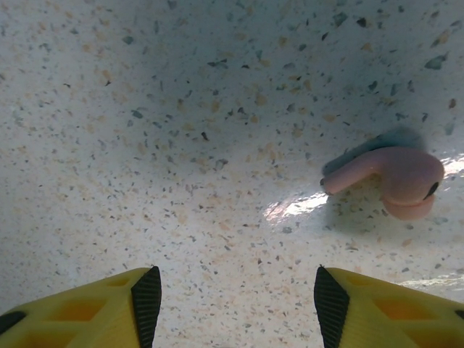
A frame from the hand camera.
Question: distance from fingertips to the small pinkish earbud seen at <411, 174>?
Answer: 6.3 centimeters

